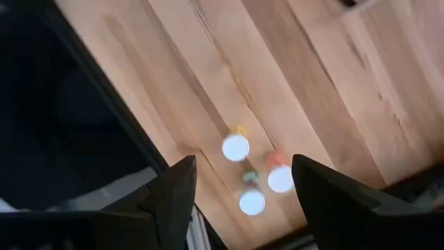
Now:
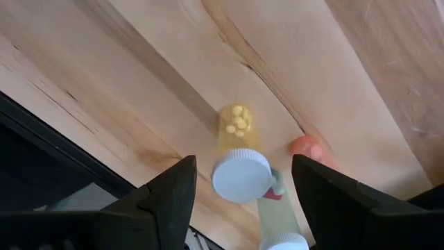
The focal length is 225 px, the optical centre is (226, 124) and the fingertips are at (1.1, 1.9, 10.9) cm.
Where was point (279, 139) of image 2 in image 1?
[259, 150]
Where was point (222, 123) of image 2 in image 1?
[230, 134]
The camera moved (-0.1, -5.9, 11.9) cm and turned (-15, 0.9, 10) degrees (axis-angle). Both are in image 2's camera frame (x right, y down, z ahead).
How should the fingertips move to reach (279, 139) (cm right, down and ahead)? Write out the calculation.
In image 1: (259, 150)
Lens distortion: small
Corrected for the turn = (259, 150) rotated by (15, -0.9, -10) degrees = (254, 85)
Shift in y = 85 - 139 = -54 px
Pixels from centre = 85 - 124 = -39 px
Depth = (focal length * move down - pixels from centre * move ahead) / shift = (225 * (-5.9) - (-39) * 11.9) / (-54) = (-1327.5 - (-464.1)) / (-54) = -863.4 / (-54) = 16.0 cm
Right of the camera = (x - centre x) * depth / focal length = (279 - 226) * 16.0 / 225 = 3.8 cm
Down from the camera = (y - centre y) * depth / focal length = (139 - 124) * 16.0 / 225 = 1.1 cm
Offset = (right, down, depth) - fingertips = (3.8, 1.1, 16.0) - (1.1, 1.9, 10.9) = (2.7, -0.8, 5.1) cm
If I closed now, would that point be between the fingertips? no
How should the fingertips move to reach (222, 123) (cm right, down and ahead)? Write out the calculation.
In image 1: (230, 134)
Lens distortion: small
Corrected for the turn = (230, 134) rotated by (15, -0.9, -10) degrees = (223, 74)
Shift in y = 74 - 123 = -49 px
Pixels from centre = 74 - 124 = -50 px
Depth = (focal length * move down - pixels from centre * move ahead) / shift = (225 * (-5.9) - (-50) * 11.9) / (-49) = (-1327.5 - (-595)) / (-49) = -732.5 / (-49) = 14.9 cm
Right of the camera = (x - centre x) * depth / focal length = (222 - 226) * 14.9 / 225 = -0.3 cm
Down from the camera = (y - centre y) * depth / focal length = (123 - 124) * 14.9 / 225 = -0.1 cm
Offset = (right, down, depth) - fingertips = (-0.3, -0.1, 14.9) - (1.1, 1.9, 10.9) = (-1.4, -2.0, 4.0) cm
If I closed now, would that point be between the fingertips? no
